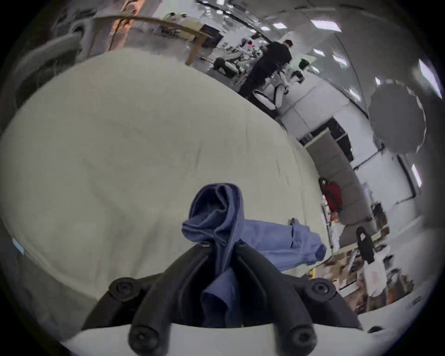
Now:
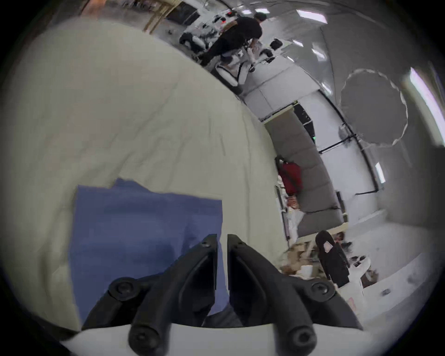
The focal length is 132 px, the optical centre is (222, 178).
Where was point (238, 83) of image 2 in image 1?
[275, 107]
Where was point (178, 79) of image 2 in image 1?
[247, 129]
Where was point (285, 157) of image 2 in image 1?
[327, 178]
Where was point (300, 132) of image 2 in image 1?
[337, 154]
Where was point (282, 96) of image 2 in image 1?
[317, 112]
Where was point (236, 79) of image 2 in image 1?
[273, 103]
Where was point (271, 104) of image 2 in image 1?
[307, 122]
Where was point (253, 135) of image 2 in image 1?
[300, 163]
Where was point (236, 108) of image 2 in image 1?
[285, 141]
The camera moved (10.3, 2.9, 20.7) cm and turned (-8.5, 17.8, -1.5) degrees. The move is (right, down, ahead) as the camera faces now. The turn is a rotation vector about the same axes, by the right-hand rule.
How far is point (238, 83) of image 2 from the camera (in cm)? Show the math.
In image 1: (275, 107)
Lens distortion: too large to triangulate
Depth by eye ≈ 203.5 cm
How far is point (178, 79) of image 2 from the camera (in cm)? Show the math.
In image 1: (247, 129)
Lens distortion: too large to triangulate
Depth by eye ≈ 37.6 cm
